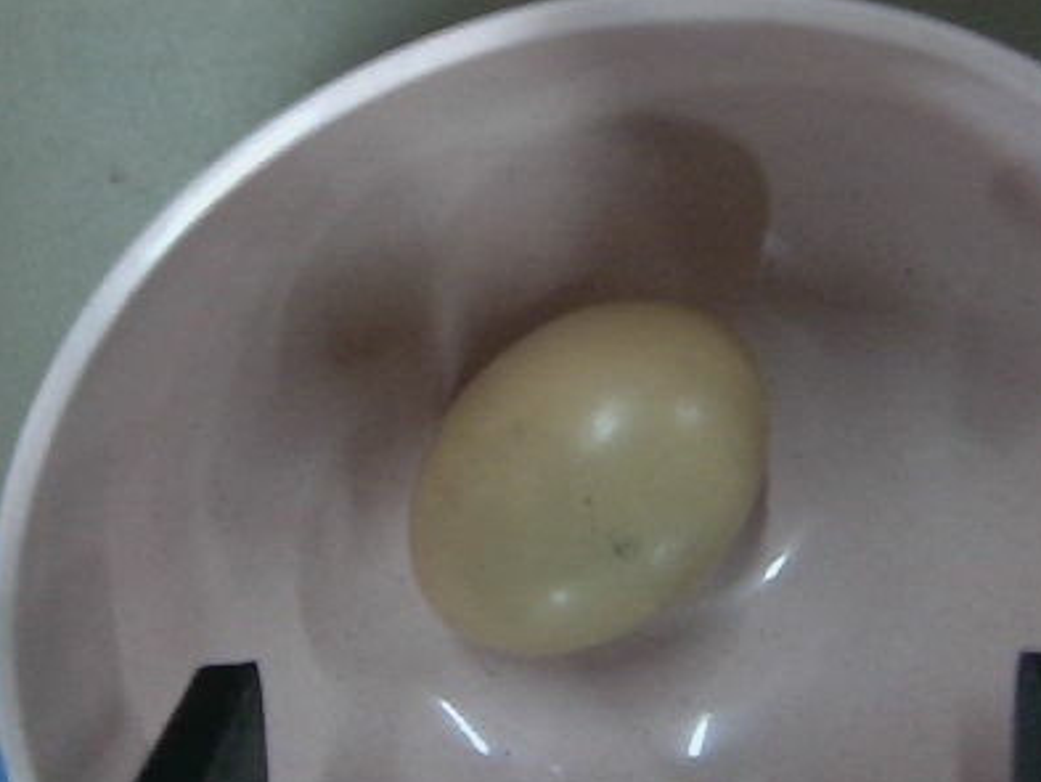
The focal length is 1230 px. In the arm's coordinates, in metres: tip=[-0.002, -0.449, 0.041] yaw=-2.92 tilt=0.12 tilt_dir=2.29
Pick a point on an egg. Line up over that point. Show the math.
Egg: pixel (589, 470)
Where the gripper would land: (617, 638)
Error right in the picture ~ -0.004 m
Error up in the picture ~ 0.025 m
Picture right, in the arm's axes = (cos(yaw), sin(yaw)) = (cos(-2.92), sin(-2.92)) = (-0.976, -0.220)
Picture up, in the arm's axes = (-sin(yaw), cos(yaw)) = (0.220, -0.976)
Move = error right * picture right + error up * picture up = -0.004 * (-0.976, -0.220) + 0.025 * (0.220, -0.976) = (0.009, -0.024) m
Goal = tip + move = (-0.002, -0.449) + (0.009, -0.024) = (0.007, -0.473) m
Distance to move = sqrt(0.009**2 + (-0.024)**2) = 0.026 m
Already lined up (within 0.02 m)? 0.026 >= 0.02, so no
